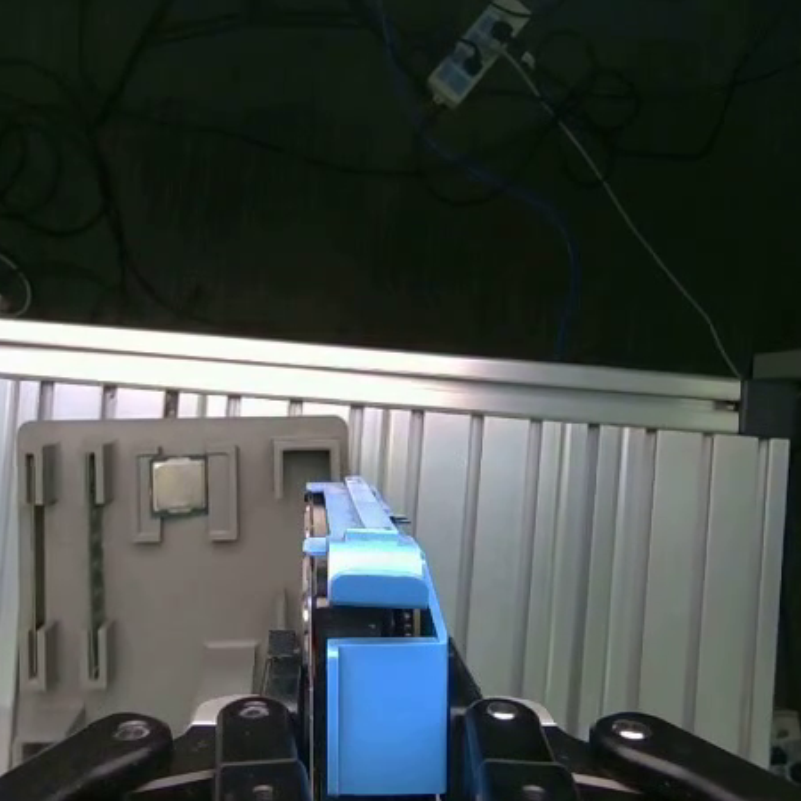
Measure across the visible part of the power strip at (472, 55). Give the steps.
Actual size ≈ 25.1 cm
Endpoints: (436, 101), (517, 0)
Size in the image = sqrt((517 - 436)^2 + (101 - 0)^2) = 129 px
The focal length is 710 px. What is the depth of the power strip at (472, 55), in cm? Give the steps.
Distance from the camera = focal length * actual size / size in the image = 710 * 25.1 / 129 = 138.1 cm
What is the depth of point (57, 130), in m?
1.279
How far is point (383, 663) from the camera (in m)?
0.118
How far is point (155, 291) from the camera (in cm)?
128.5
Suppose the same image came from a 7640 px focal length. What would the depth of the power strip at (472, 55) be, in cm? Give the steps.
Distance from the camera = focal length * actual size / size in the image = 7640 * 25.1 / 129 = 1486.5 cm
